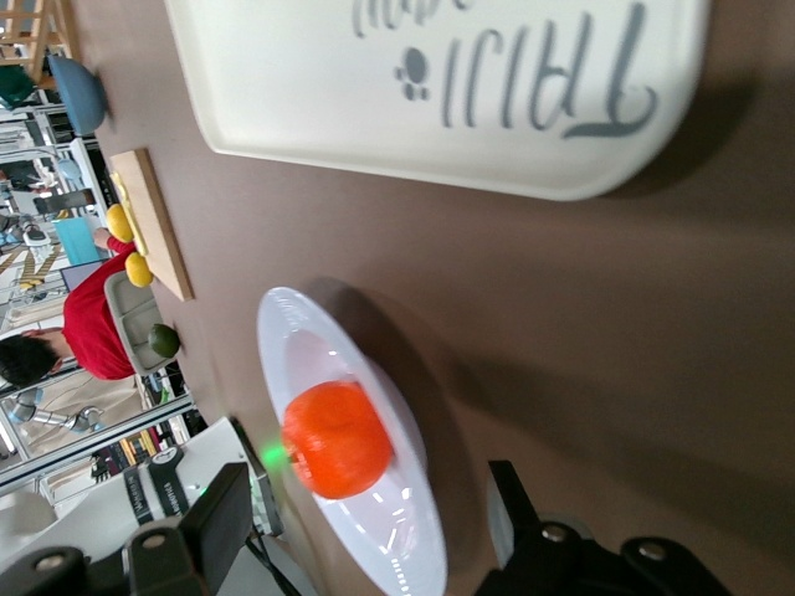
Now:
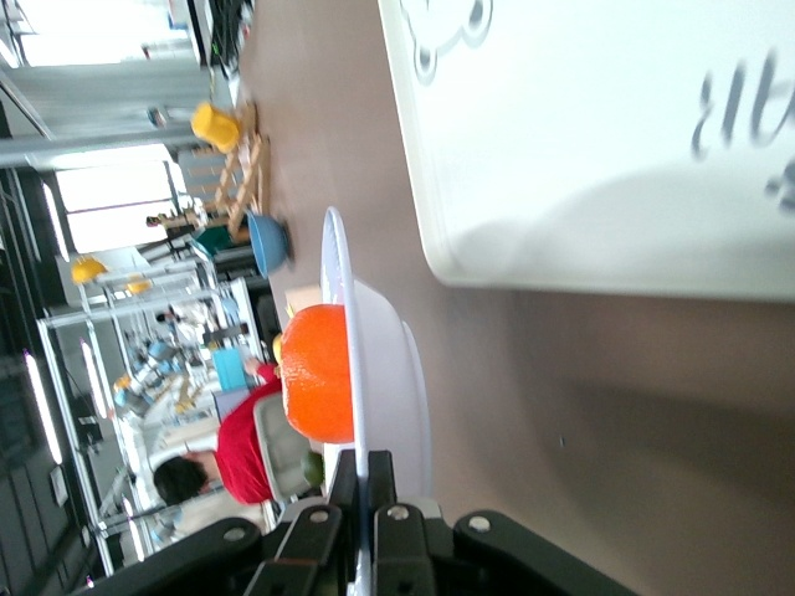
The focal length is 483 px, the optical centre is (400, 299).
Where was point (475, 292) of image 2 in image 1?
[245, 163]
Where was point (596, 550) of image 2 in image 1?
hidden
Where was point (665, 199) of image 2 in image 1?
[344, 78]
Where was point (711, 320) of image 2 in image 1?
[379, 197]
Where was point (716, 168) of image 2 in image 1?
[369, 51]
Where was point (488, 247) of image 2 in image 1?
[245, 117]
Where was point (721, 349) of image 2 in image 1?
[385, 222]
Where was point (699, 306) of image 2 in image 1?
[372, 183]
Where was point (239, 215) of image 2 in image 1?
[38, 56]
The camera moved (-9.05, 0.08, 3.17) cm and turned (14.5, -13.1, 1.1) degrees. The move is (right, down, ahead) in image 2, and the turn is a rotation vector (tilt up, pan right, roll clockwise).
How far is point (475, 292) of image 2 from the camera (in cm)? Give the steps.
In image 1: (245, 163)
Lens distortion: small
With the camera's turn undone = (245, 163) rotated by (-14.5, 13.1, -1.1) degrees = (363, 294)
Shift in x = 363 - 475 = -112 px
Pixels from centre = 363 - 400 = -37 px
Depth = (focal length · move right - pixels from centre · move ahead) / shift = (483 · (-9.05) - (-37) · 3.17) / (-112) = (-4371.15 - (-117.29)) / (-112) = -4253.86 / (-112) = 38.0 cm
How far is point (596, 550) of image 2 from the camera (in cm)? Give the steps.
In image 1: hidden, so can't triangulate
Estimated depth ≈ 30.7 cm
